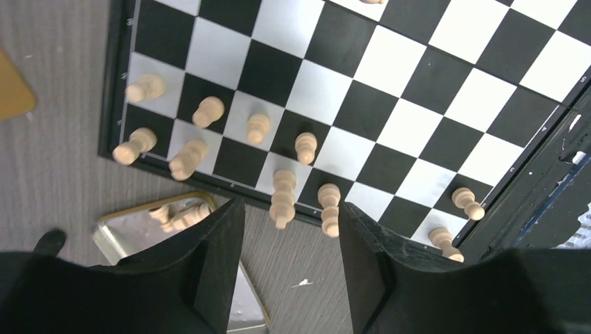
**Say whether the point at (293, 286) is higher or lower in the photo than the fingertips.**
lower

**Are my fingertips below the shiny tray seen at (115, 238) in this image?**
no

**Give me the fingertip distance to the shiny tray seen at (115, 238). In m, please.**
0.230

